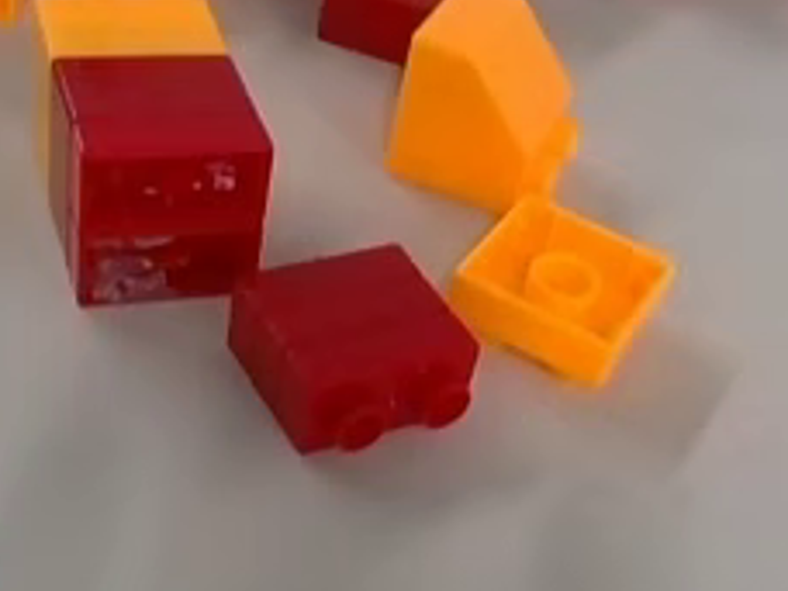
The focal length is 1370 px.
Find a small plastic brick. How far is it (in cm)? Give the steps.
Pixel: (347, 343)
Edge pixels: (249, 378), (458, 319)
Apparent size = √((458 − 249)² + (378 − 319)²) = 217 px
Real size ≈ 3.5 cm
Distance = focal length × real size / apparent size = 1370 × 3.5 / 217 = 22.1 cm
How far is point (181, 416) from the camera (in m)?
0.216
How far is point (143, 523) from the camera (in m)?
0.200
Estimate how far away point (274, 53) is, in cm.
29.5
